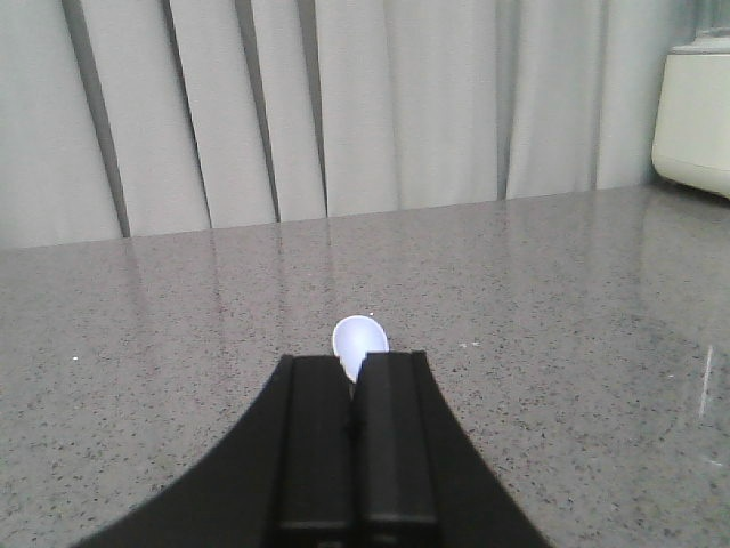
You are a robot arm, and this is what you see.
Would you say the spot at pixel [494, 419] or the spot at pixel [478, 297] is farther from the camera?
The spot at pixel [478, 297]
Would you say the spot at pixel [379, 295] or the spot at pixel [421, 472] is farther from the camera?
The spot at pixel [379, 295]
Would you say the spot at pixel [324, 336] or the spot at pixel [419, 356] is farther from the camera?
The spot at pixel [324, 336]
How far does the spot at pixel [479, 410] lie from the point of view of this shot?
Roughly 32.4 cm
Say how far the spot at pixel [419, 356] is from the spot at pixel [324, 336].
Roughly 31.4 cm
